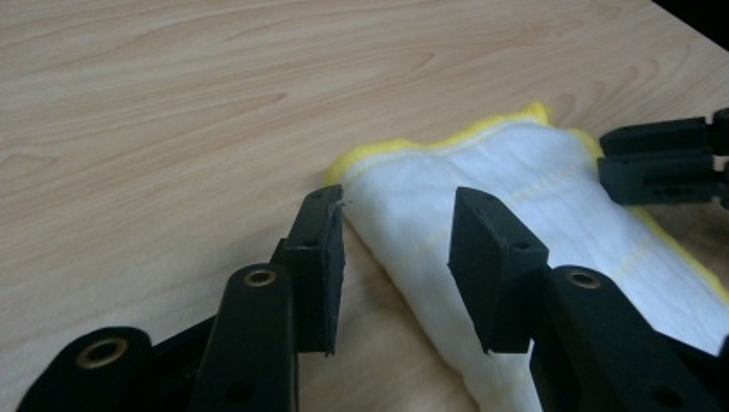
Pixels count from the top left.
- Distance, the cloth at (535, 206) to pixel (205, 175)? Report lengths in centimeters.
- The distance is about 13.2cm.
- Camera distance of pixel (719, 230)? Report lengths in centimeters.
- Roughly 19.0cm from the viewpoint.
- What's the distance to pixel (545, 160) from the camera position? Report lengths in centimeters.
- The depth is 17.1cm.
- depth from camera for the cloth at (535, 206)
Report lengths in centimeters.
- Roughly 15.2cm from the viewpoint.
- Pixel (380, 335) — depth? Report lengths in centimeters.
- The depth is 12.4cm.
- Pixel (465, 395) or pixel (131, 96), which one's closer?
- The nearer one is pixel (465, 395).
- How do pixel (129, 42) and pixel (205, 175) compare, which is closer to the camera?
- Pixel (205, 175), by the look of it.
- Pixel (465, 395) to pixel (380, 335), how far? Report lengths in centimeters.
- Just about 3.3cm.
